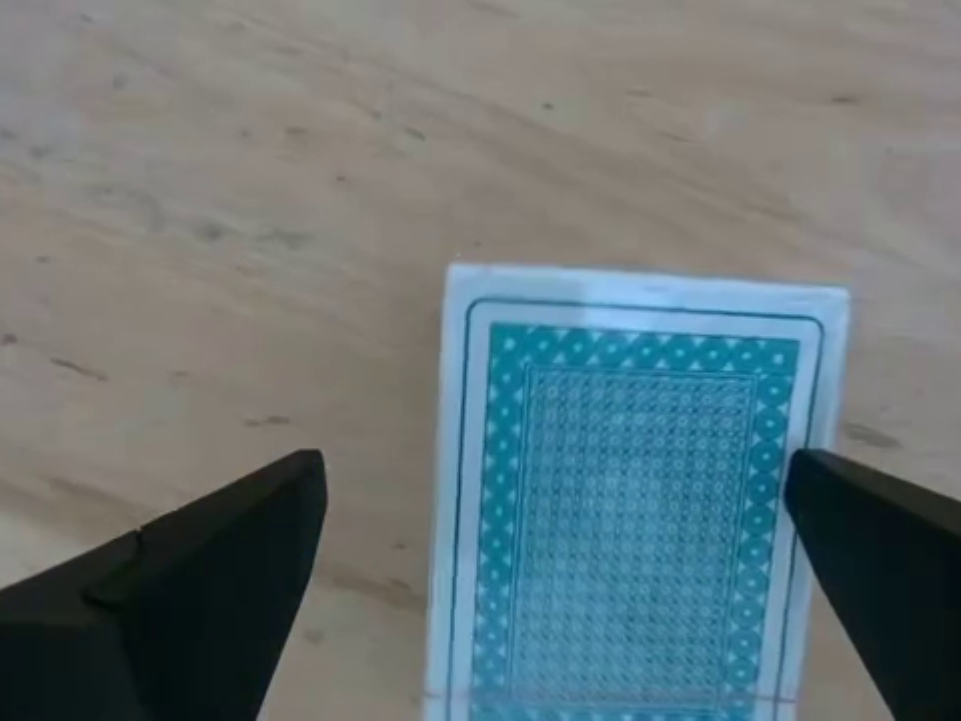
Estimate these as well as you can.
[INFO] the teal card pack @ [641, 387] horizontal side vs hand: Right.
[INFO] EE-frame vertical error the teal card pack: 1.2 cm up.
[INFO] depth of the teal card pack: 11.4 cm.
